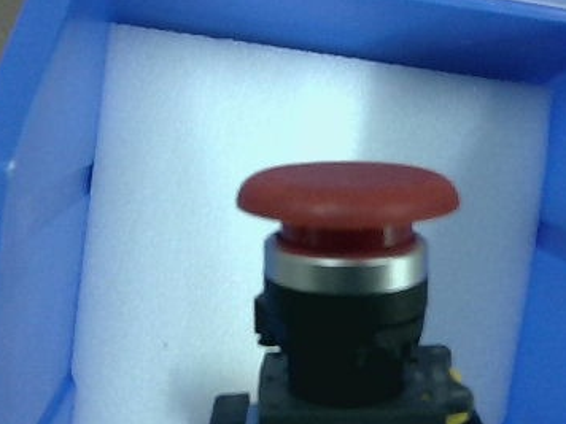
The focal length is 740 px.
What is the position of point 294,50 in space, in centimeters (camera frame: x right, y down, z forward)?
(0.4, -6.1, 27.6)

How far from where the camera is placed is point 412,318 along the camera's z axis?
14.0 centimetres

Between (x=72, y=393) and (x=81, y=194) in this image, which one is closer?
(x=81, y=194)

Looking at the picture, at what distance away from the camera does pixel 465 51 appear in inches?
10.57

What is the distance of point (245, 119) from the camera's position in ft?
0.910

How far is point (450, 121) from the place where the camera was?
284 millimetres

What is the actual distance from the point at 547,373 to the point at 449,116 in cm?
10.3

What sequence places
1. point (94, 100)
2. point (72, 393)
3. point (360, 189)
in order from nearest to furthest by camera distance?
point (360, 189)
point (94, 100)
point (72, 393)

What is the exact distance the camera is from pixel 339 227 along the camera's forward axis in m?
0.135

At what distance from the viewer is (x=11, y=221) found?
175mm

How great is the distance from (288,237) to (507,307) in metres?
0.182

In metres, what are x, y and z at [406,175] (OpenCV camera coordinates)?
(0.025, -0.007, 0.147)

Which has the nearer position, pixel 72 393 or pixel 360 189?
pixel 360 189

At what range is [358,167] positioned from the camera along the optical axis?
155 millimetres

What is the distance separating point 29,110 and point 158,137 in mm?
98

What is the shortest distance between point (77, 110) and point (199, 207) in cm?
6.6

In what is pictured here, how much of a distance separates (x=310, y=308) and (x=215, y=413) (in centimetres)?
3.2

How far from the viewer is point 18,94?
0.591ft

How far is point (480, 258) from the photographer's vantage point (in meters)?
0.293

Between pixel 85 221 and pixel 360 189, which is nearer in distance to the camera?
pixel 360 189

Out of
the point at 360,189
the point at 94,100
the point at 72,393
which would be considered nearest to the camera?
the point at 360,189

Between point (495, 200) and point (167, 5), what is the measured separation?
0.145m

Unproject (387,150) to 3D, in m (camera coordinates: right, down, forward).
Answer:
(0.040, -0.024, 0.284)
